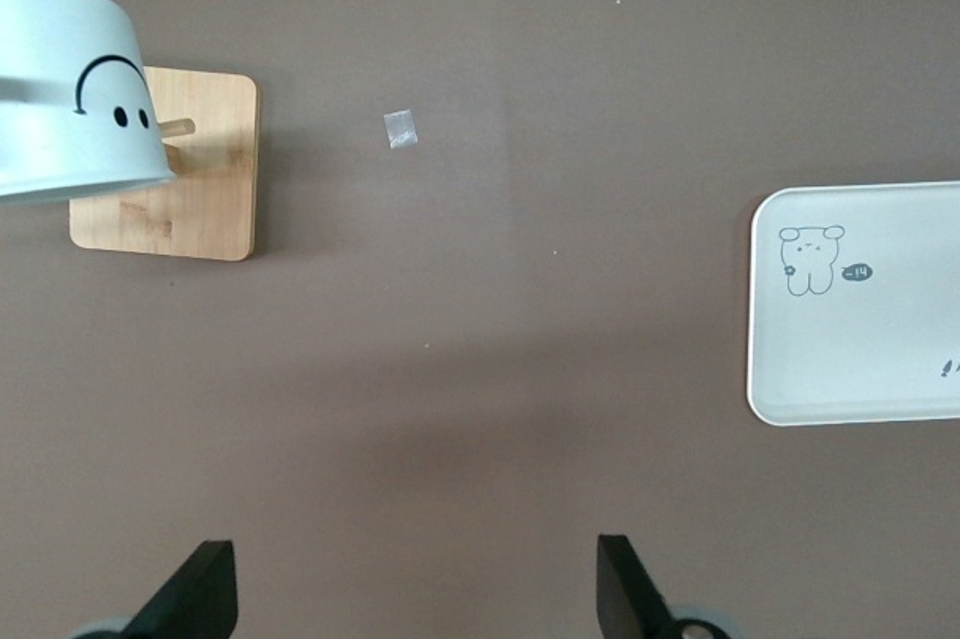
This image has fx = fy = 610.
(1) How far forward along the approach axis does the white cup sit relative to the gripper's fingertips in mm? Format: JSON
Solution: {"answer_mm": 111}
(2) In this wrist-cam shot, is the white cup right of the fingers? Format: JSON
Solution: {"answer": false}
